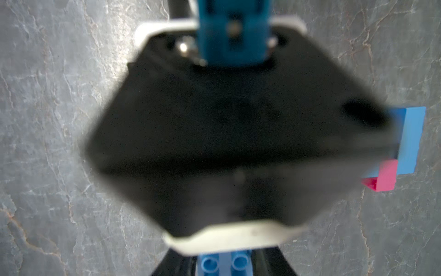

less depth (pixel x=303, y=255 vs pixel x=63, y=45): Pixel x=63, y=45.
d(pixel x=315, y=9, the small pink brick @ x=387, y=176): 16 centimetres.
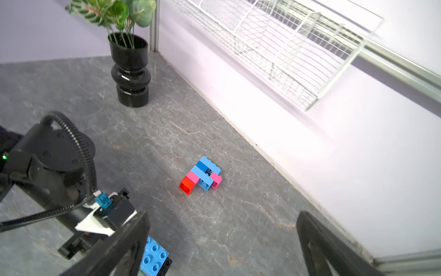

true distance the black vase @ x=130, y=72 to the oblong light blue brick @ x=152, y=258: 42 centimetres.
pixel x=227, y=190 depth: 44 centimetres.
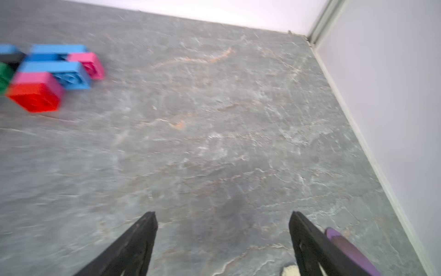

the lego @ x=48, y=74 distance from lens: 21 centimetres.
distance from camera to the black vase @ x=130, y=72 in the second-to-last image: 43 centimetres.
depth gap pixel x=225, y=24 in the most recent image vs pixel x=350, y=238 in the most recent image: 22 centimetres.
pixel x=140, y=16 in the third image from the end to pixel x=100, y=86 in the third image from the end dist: 7 centimetres.
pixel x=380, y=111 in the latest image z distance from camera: 28 centimetres.
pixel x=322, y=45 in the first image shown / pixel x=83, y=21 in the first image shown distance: 22 centimetres.
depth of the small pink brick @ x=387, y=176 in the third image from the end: 14 centimetres.
